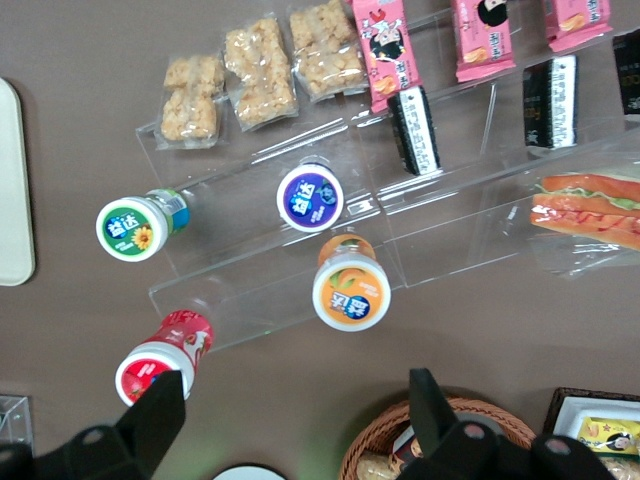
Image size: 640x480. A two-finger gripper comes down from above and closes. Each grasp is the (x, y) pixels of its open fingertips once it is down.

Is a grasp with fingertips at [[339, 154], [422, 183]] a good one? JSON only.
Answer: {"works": false, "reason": "slips"}

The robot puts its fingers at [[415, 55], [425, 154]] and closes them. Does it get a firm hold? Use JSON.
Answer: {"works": false, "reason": "finger_hits_object"}

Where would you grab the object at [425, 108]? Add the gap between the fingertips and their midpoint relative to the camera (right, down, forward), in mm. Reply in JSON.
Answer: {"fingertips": [[383, 141], [437, 126]], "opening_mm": 52, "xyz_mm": [79, -98, 354]}

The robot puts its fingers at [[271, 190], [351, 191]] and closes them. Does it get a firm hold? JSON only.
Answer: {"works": true}

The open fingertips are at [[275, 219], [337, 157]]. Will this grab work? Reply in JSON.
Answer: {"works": true}

